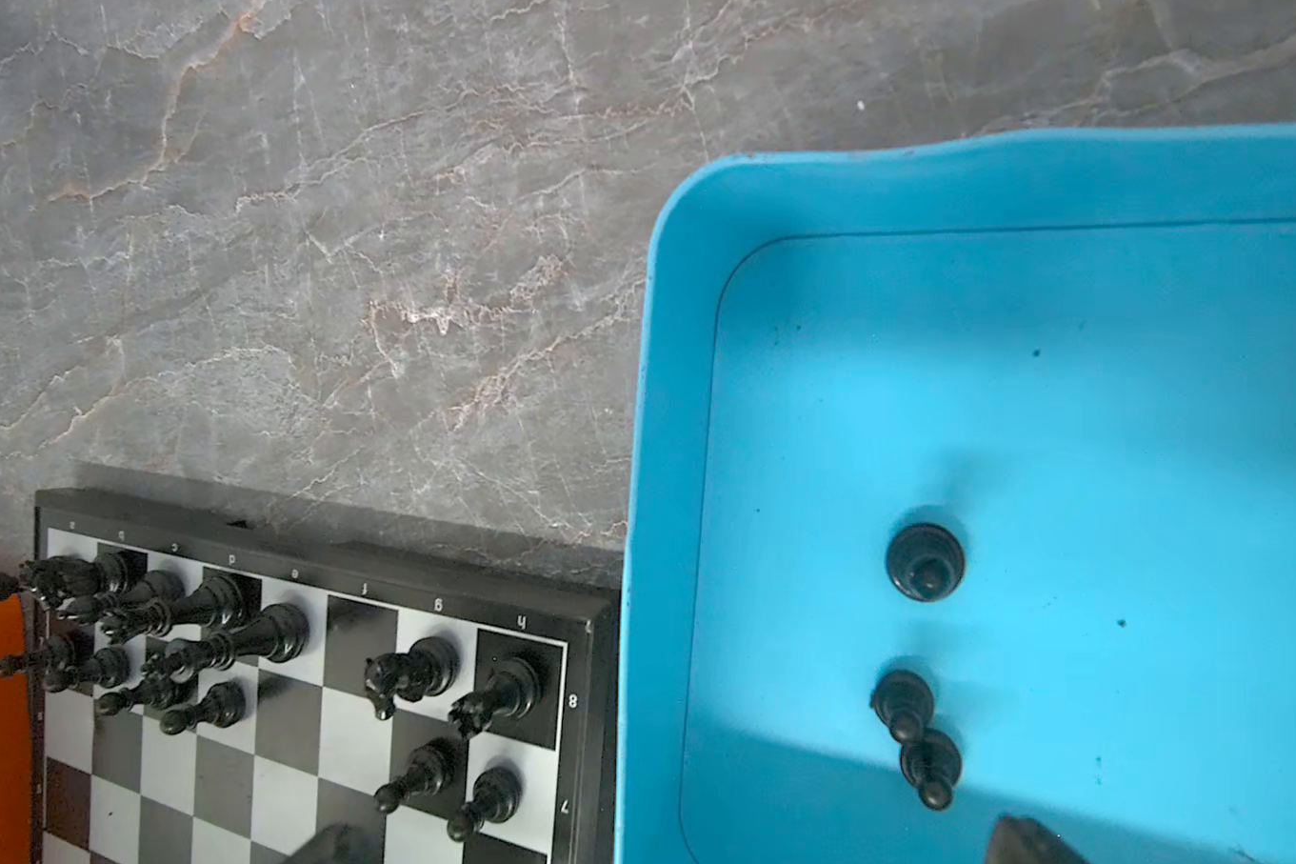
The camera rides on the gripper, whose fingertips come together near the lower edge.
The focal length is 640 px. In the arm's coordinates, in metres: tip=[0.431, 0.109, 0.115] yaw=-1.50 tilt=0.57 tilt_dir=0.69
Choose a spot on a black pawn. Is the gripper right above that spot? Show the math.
Black pawn: at (492, 803)
Where the gripper would land: (789, 669)
Offset right in the picture ~ -0.086 m
Offset up in the picture ~ -0.041 m
Picture right, in the arm's axes = (cos(yaw), sin(yaw)) = (cos(-1.50), sin(-1.50)) = (0.071, -0.997)
Picture up, in the arm's axes = (-sin(yaw), cos(yaw)) = (0.997, 0.071)
Move = offset right * picture right + offset up * picture up = -0.086 * (0.071, -0.997) + (-0.041) * (0.997, 0.071) = (-0.047, 0.083) m
Goal = tip + move = (0.431, 0.109) + (-0.047, 0.083) = (0.384, 0.192) m
Distance to move = sqrt((-0.047)**2 + 0.083**2) = 0.095 m
Lined up (within 0.02 m)? 0.095 >= 0.02, so no
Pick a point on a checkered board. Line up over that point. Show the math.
Checkered board: at (169, 822)
Where the gripper would land: (789, 669)
Offset right in the picture ~ -0.248 m
Offset up in the picture ~ -0.079 m
Picture right, in the arm's axes = (cos(yaw), sin(yaw)) = (cos(-1.50), sin(-1.50)) = (0.071, -0.997)
Picture up, in the arm's axes = (-sin(yaw), cos(yaw)) = (0.997, 0.071)
Move = offset right * picture right + offset up * picture up = -0.248 * (0.071, -0.997) + (-0.079) * (0.997, 0.071) = (-0.096, 0.242) m
Goal = tip + move = (0.431, 0.109) + (-0.096, 0.242) = (0.335, 0.351) m
Distance to move = sqrt((-0.096)**2 + 0.242**2) = 0.260 m
Already lined up (within 0.02 m)? 0.260 >= 0.02, so no
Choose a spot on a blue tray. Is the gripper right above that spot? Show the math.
Blue tray: at (1228, 370)
Where the gripper would land: (789, 669)
Offset right in the picture ~ 0.105 m
Offset up in the picture ~ 0.077 m
Picture right, in the arm's axes = (cos(yaw), sin(yaw)) = (cos(-1.50), sin(-1.50)) = (0.071, -0.997)
Picture up, in the arm's axes = (-sin(yaw), cos(yaw)) = (0.997, 0.071)
Move = offset right * picture right + offset up * picture up = 0.105 * (0.071, -0.997) + 0.077 * (0.997, 0.071) = (0.084, -0.099) m
Goal = tip + move = (0.431, 0.109) + (0.084, -0.099) = (0.515, 0.010) m
Distance to move = sqrt(0.084**2 + (-0.099)**2) = 0.130 m
Lined up (within 0.02 m)? 0.130 >= 0.02, so no
